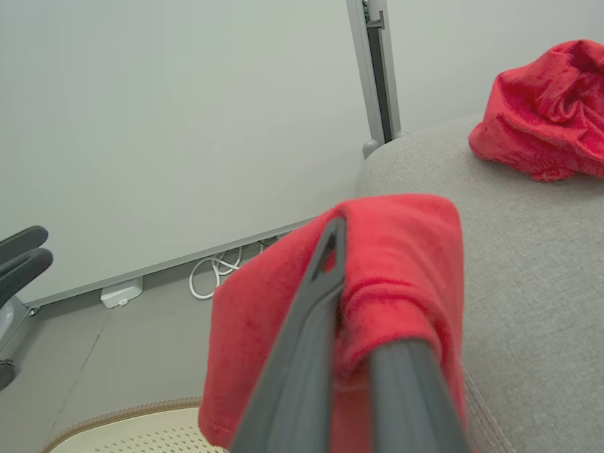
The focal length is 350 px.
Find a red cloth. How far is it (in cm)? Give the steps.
Location: (570, 123)
Edge pixels: (532, 62), (588, 174)
Size in pixels = √((588 - 532)² + (174 - 62)²) = 125 px
Physical size ≈ 10.5 cm
Distance from the camera = focal length × physical size / size in pixels = 350 × 10.5 / 125 = 29.4 cm
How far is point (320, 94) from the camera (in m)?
0.724
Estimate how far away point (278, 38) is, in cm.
65.3
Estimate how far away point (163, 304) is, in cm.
84.1
